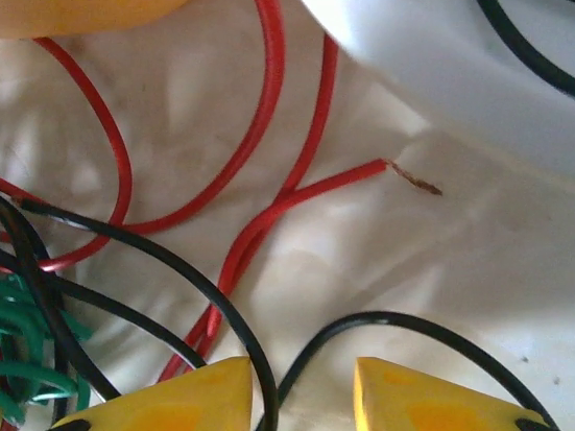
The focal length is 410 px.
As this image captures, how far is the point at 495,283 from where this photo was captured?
9.1 centimetres

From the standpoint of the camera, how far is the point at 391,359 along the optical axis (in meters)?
0.10

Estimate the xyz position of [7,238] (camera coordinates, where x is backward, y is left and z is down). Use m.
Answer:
(-0.121, 0.082, 0.007)

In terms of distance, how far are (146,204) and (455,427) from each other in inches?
3.52

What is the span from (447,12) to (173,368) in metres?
0.11

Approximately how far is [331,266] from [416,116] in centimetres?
4.0

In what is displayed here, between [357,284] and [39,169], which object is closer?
[357,284]

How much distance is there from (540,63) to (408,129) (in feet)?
0.10

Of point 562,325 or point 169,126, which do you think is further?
point 169,126

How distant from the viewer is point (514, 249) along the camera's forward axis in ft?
0.29

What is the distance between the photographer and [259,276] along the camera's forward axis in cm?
10.6

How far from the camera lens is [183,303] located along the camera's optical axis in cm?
11.2

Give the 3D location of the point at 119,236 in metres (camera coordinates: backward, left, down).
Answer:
(-0.104, 0.042, 0.005)

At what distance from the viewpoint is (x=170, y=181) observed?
0.11 metres

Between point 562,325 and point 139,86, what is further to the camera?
point 139,86

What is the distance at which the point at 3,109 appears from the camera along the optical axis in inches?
4.85

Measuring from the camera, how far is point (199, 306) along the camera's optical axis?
11.1 cm
